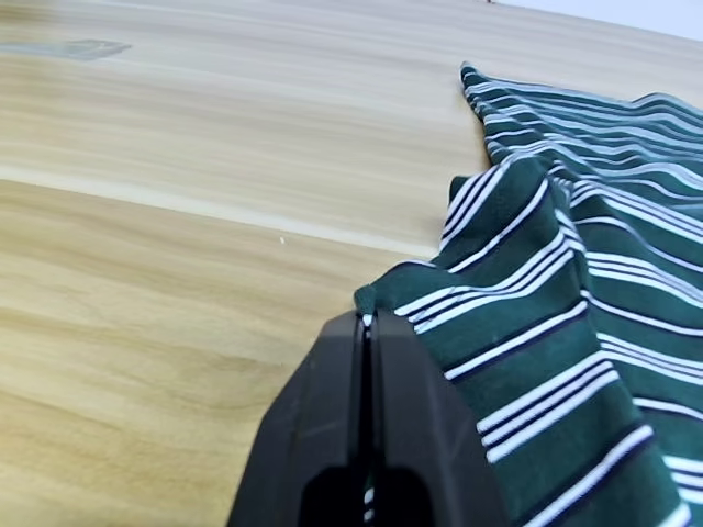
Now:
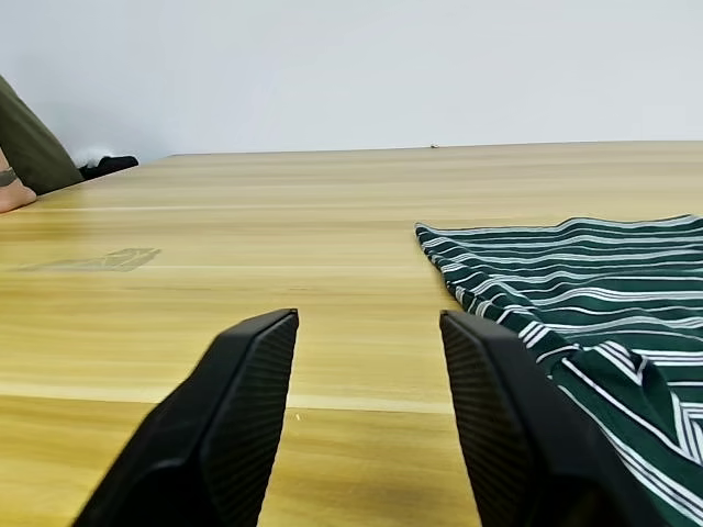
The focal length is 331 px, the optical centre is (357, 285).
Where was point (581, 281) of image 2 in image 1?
[658, 160]
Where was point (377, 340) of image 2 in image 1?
[392, 181]
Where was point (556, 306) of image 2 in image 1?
[626, 178]
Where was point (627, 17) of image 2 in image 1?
out of view
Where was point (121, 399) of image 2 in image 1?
[58, 187]
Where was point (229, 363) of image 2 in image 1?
on the gripper
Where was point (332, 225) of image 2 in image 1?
[352, 54]
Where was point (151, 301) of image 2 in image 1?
[110, 94]
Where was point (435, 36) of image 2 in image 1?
out of view
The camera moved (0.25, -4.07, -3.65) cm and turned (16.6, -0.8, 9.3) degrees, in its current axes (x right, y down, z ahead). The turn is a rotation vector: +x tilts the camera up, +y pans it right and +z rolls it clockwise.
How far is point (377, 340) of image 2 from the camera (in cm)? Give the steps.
In image 1: (392, 181)
Lens distortion: small
With the camera's turn undone = (392, 181) rotated by (-16.6, 0.8, -9.3) degrees = (386, 275)
Parallax in y = 275 - 340 = -65 px
Pixels from centre = 275 - 285 = -10 px
Depth = (focal length * move down - pixels from centre * move ahead) / parallax = (331 * (-4.07) - (-10) * (-3.65)) / (-65) = (-1347.17 - 36.5) / (-65) = -1383.67 / (-65) = 21.3 cm
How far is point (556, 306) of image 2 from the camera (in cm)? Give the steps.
In image 1: (626, 178)
Lens distortion: small
With the camera's turn undone = (626, 178) rotated by (-16.6, 0.8, -9.3) degrees = (603, 237)
Parallax in y = 237 - 306 = -69 px
Pixels from centre = 237 - 285 = -48 px
Depth = (focal length * move down - pixels from centre * move ahead) / parallax = (331 * (-4.07) - (-48) * (-3.65)) / (-69) = (-1347.17 - 175.2) / (-69) = -1522.37 / (-69) = 22.1 cm
